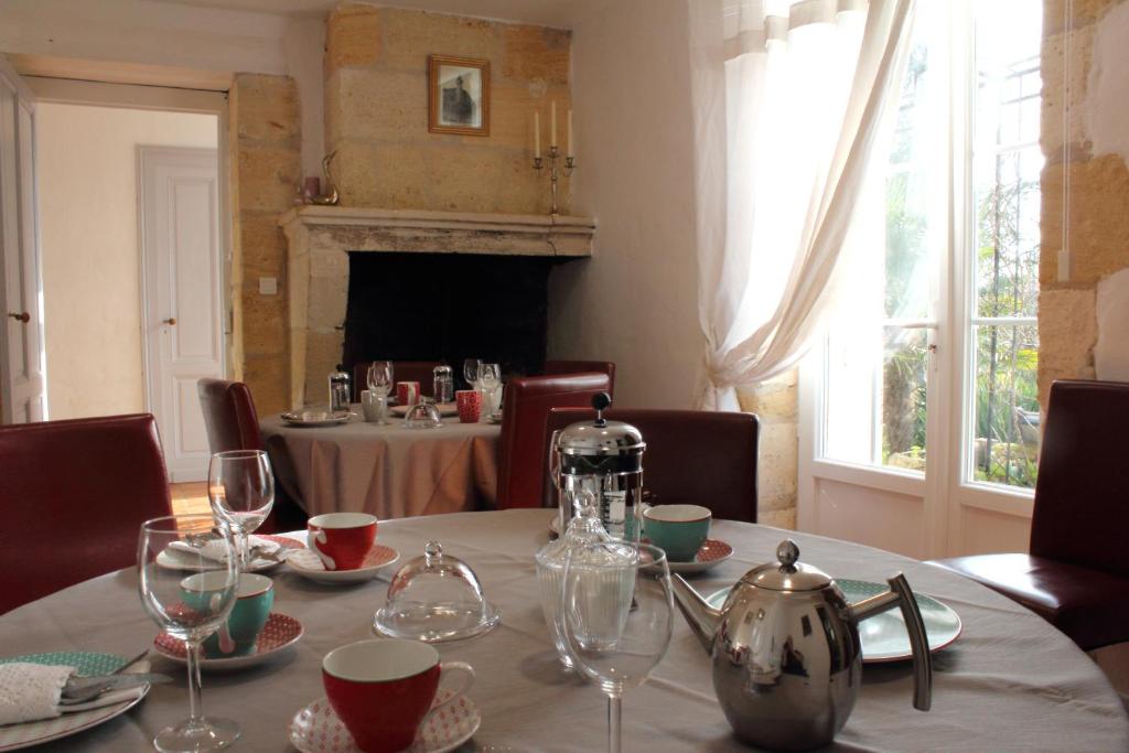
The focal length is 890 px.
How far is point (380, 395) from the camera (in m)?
3.092
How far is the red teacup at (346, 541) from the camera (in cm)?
116.7
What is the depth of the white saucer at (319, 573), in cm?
117.8
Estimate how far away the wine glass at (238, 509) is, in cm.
111.9
